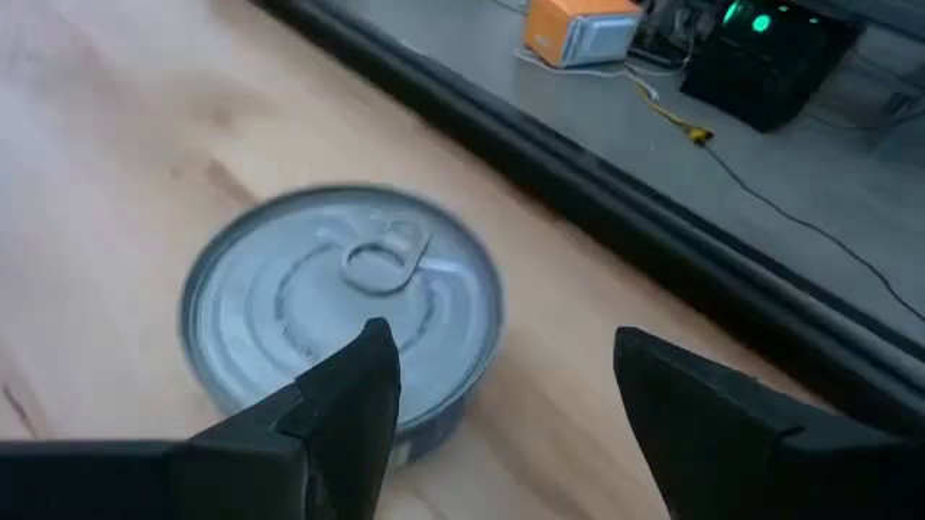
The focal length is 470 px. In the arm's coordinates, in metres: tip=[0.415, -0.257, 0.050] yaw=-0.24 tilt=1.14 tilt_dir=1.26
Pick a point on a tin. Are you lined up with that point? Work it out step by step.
Tin: pixel (343, 321)
Spot straight below the gripper: (482, 430)
Offset right in the image ≈ -0.041 m
Offset up in the image ≈ 0.008 m
Image right, in the arm's axes = (cos(yaw), sin(yaw)) = (cos(-0.24), sin(-0.24)) = (0.971, -0.238)
Image up, in the arm's axes = (-sin(yaw), cos(yaw)) = (0.238, 0.971)
Move = offset right * image right + offset up * image up = -0.041 * (0.971, -0.238) + 0.008 * (0.238, 0.971) = (-0.038, 0.018) m
Target = tip + move = (0.415, -0.257) + (-0.038, 0.018) = (0.377, -0.239) m
Distance to move = sqrt((-0.038)^2 + 0.018^2) = 0.042 m
Lined up (within 0.02 m)? 0.042 >= 0.02, so no
